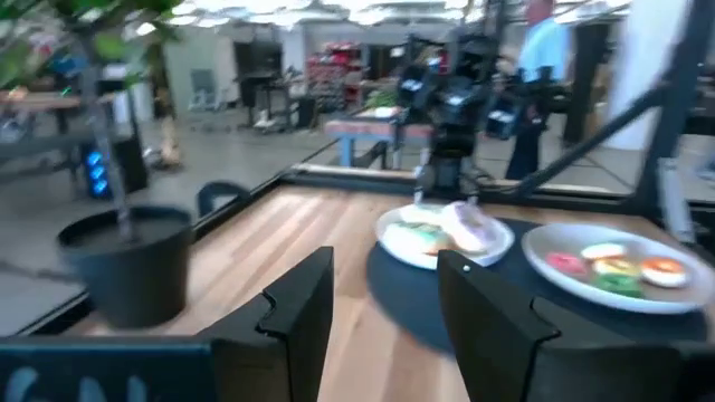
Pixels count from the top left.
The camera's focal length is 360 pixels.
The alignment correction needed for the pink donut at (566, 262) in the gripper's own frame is 10.1 in right and 6.8 in down.
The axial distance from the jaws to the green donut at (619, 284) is 10.4 in.
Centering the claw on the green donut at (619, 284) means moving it 11.4 in right and 6.8 in down.
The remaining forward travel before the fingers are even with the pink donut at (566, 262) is 12.4 in.
